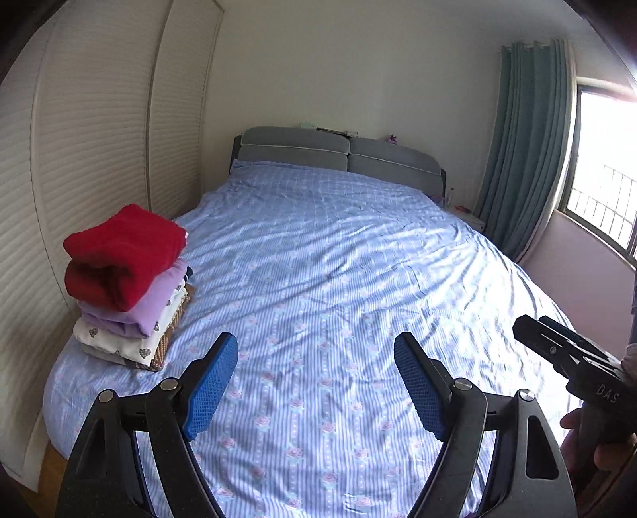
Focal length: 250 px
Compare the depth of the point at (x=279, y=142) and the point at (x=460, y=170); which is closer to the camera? point at (x=279, y=142)
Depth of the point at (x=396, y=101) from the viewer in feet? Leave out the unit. 5.9
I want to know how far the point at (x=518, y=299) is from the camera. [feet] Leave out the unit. 2.3
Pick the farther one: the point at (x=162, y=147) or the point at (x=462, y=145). point at (x=462, y=145)
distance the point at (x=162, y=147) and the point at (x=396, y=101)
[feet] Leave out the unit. 6.7
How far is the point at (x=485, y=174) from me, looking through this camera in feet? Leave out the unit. 6.6
